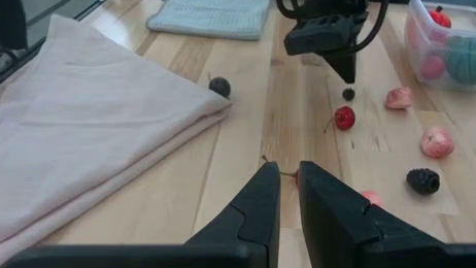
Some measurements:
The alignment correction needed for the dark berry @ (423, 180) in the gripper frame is 5.2 in to the right and 3.8 in down.
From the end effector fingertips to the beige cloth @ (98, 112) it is 11.8 in.
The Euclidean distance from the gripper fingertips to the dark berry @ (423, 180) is 8.8 in.
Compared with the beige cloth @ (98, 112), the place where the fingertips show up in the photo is lower.
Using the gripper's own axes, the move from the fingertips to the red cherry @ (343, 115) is 3.1 in to the right, 2.7 in down and 9.2 in forward.
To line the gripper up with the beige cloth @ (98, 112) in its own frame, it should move 7.0 in to the left and 2.5 in down.
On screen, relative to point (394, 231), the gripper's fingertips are higher.
